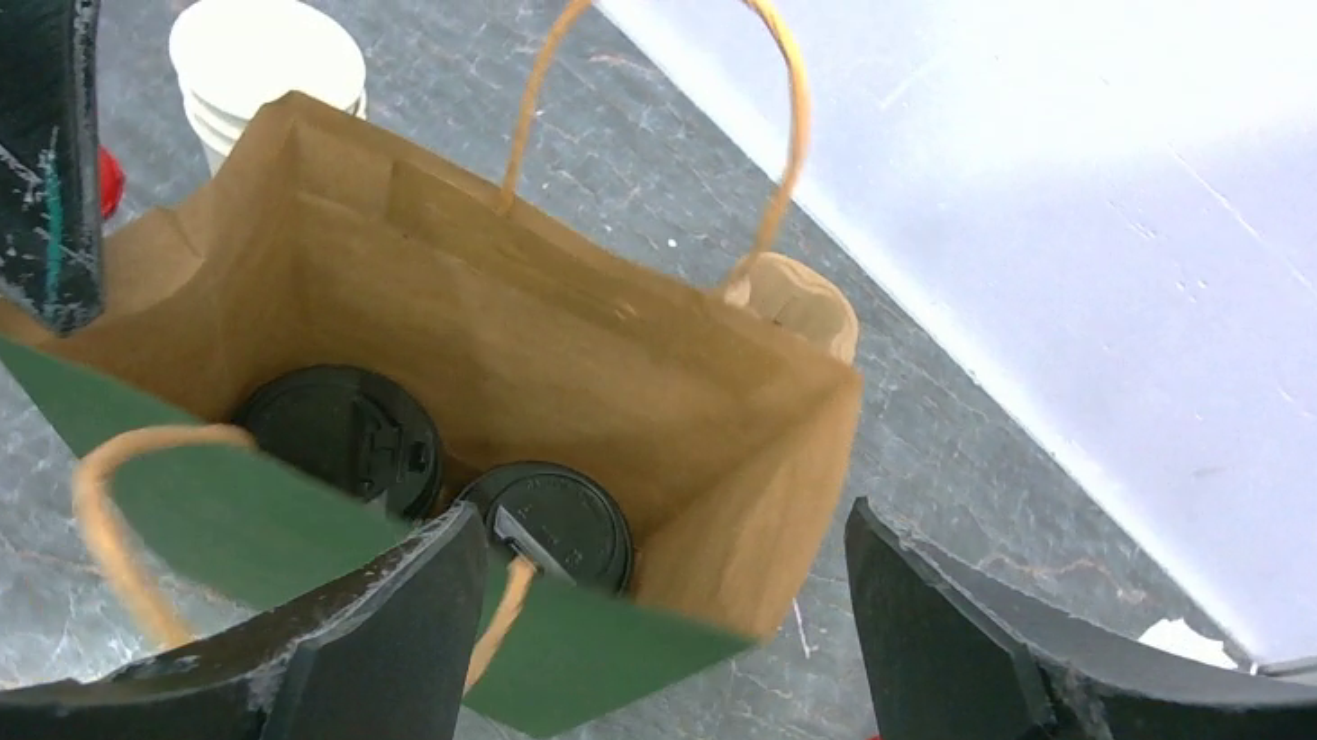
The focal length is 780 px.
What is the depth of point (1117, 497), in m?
0.715
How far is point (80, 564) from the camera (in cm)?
39.3
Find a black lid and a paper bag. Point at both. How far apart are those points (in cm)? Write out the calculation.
Black lid: at (336, 418), depth ~ 33.8 cm
Paper bag: at (350, 256), depth ~ 31.5 cm
Gap in the image plane ~ 6.7 cm
Depth gap = 33.8 - 31.5 = 2.3 cm
Straight-line distance = sqrt(gap in the image plane**2 + depth gap**2) = sqrt(6.7**2 + 2.3**2) = 7.1 cm
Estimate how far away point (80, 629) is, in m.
0.381
